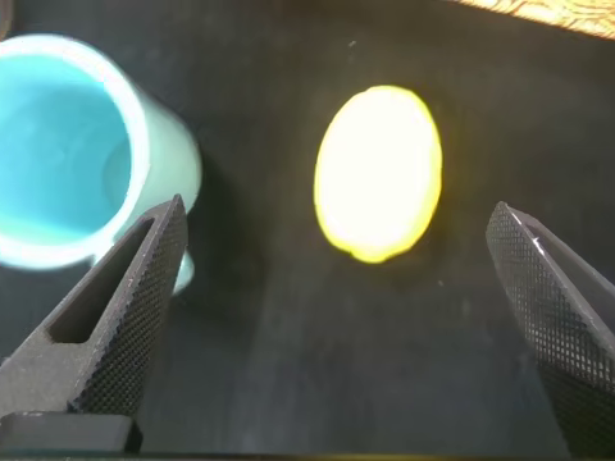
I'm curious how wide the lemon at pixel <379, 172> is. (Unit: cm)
About 5.9 cm
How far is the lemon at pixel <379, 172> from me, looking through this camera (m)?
About 0.190 m
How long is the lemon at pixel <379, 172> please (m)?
About 0.084 m
